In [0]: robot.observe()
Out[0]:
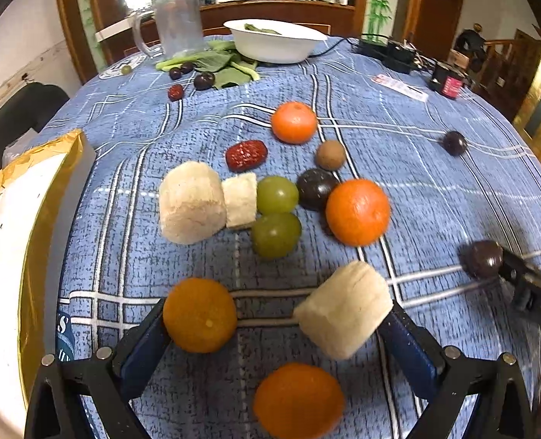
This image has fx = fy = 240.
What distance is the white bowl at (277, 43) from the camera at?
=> Around 24.4 cm
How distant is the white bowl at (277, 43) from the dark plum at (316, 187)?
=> Around 24.0 cm
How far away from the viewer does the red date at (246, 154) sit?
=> Around 15.4 cm
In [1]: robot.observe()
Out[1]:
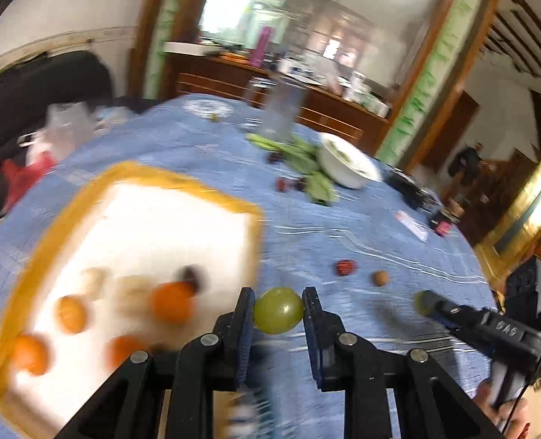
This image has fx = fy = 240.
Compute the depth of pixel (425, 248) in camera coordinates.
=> Around 40.7 cm
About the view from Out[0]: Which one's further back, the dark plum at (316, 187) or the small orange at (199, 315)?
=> The dark plum
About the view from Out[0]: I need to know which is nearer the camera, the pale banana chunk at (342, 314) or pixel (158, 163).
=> The pale banana chunk at (342, 314)
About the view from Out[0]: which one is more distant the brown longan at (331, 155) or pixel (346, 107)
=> Pixel (346, 107)
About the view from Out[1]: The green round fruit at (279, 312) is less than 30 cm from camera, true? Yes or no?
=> Yes
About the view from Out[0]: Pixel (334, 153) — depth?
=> Around 15.1 cm
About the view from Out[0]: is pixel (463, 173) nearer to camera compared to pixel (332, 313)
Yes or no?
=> No
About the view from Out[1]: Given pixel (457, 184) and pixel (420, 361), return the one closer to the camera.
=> Pixel (420, 361)
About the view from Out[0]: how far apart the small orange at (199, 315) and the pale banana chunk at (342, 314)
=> Around 5.6 cm
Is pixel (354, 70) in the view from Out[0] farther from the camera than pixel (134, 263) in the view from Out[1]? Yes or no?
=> Yes
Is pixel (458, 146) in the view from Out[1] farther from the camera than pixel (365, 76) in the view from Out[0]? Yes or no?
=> Yes
